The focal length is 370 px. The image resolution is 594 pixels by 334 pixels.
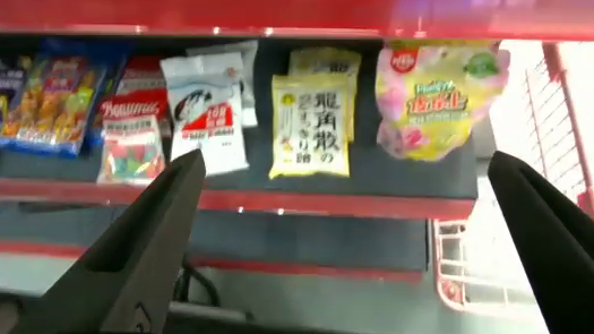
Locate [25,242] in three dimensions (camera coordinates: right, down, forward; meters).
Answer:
(-0.762, 0.214, 1.066)

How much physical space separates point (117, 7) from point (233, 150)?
1.272 feet

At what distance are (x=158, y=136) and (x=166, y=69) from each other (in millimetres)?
119

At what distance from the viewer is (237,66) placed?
648 mm

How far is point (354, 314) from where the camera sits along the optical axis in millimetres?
970

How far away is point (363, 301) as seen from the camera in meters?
0.978

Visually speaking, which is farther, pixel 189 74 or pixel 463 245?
pixel 463 245

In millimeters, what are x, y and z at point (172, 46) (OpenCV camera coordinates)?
(-243, -233, 740)

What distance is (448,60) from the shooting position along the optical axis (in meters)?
0.478

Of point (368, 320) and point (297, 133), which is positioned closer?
point (297, 133)

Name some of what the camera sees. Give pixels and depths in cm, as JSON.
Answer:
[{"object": "yellow packet", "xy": [310, 125], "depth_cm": 63.3}]

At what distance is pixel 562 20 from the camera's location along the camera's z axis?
227 millimetres

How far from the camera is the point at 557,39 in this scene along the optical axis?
0.236m

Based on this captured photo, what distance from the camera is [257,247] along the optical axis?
985mm

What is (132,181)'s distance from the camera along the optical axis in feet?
2.092

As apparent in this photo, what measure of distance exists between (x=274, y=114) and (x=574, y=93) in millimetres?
428

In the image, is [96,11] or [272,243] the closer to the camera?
[96,11]

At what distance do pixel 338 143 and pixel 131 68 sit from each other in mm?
428
